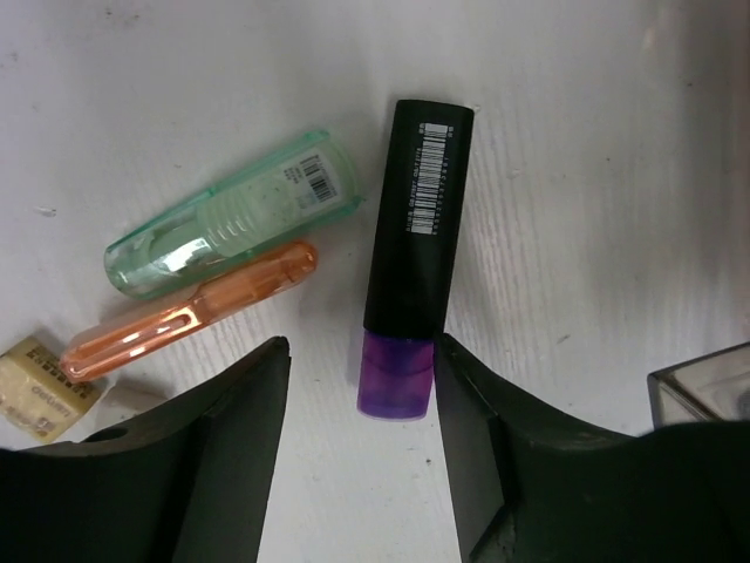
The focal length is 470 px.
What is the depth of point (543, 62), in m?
0.139
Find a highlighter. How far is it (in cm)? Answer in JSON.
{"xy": [430, 134], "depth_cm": 13.5}
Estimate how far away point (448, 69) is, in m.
0.138
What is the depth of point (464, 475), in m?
0.096
